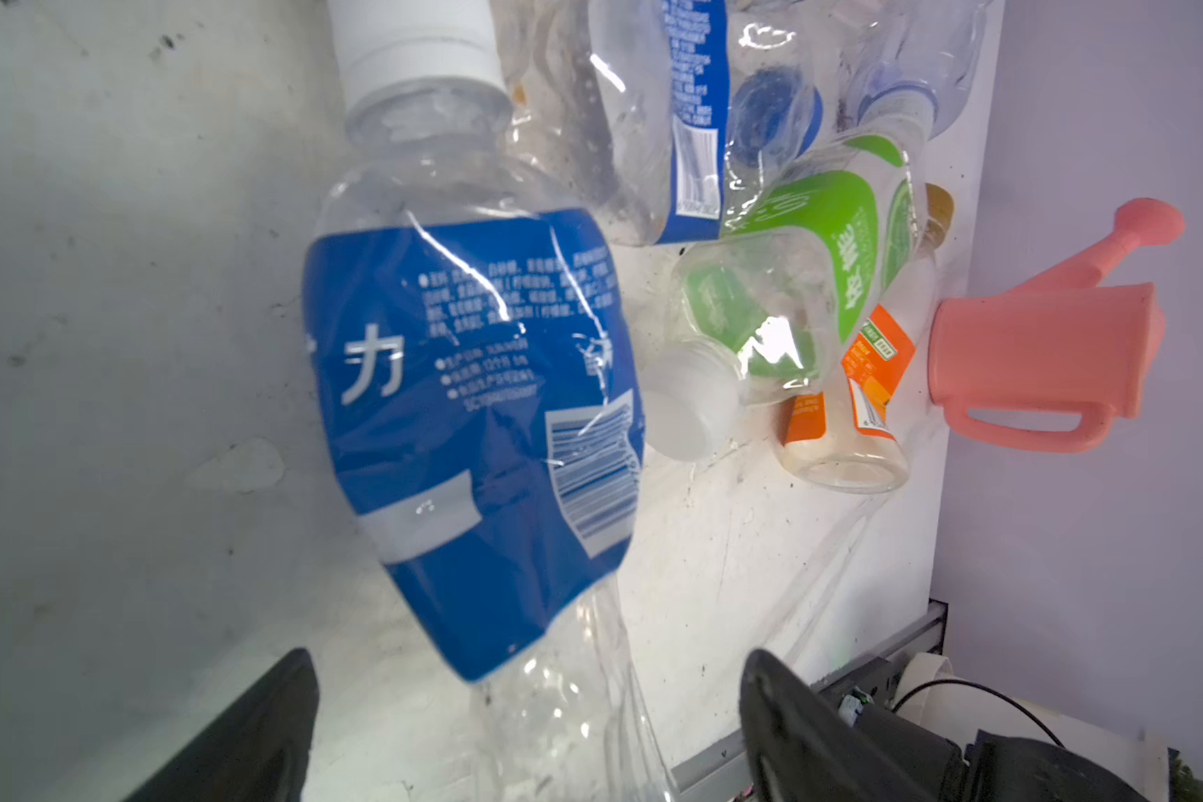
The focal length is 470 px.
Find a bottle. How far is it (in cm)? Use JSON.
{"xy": [470, 340], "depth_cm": 8.2}
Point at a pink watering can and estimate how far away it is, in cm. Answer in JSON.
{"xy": [1055, 346], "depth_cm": 35.9}
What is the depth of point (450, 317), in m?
0.081
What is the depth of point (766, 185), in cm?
16.9
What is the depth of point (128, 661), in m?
0.094
